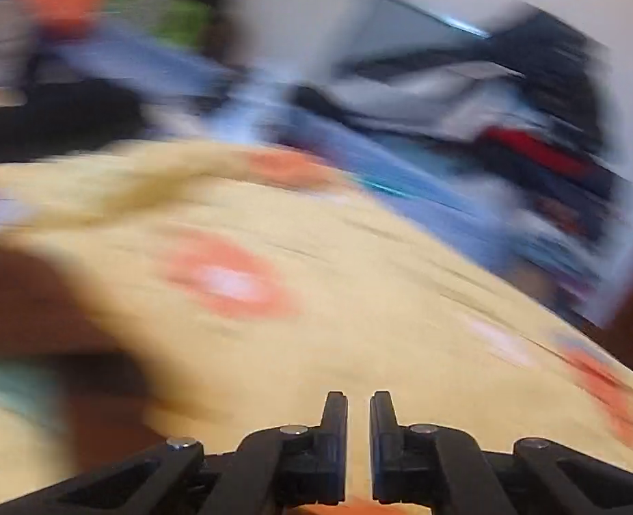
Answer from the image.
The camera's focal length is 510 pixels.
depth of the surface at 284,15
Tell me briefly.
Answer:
It's 235.9cm away.
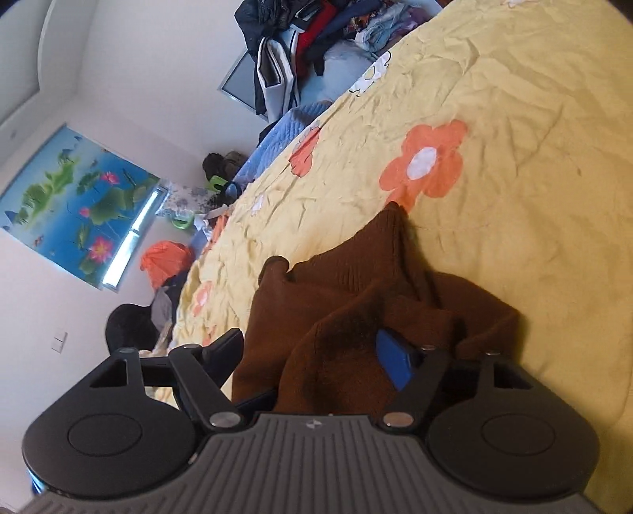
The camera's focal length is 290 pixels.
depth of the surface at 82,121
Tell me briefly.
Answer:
It's 196.6cm away.
